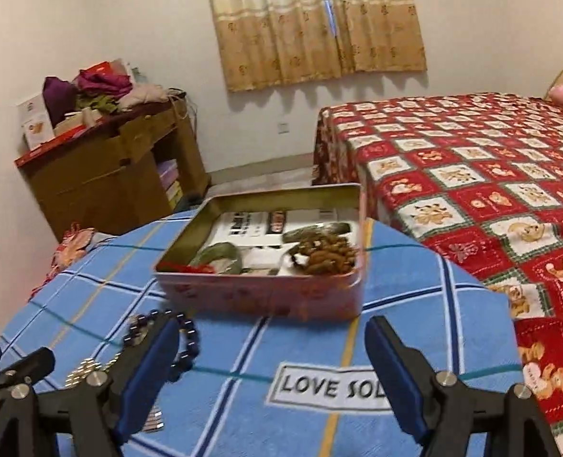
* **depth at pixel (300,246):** 0.265m.
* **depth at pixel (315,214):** 0.353m.
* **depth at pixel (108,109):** 1.242m.
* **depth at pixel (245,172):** 2.290m.
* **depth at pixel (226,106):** 2.031m.
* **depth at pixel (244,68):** 1.833m.
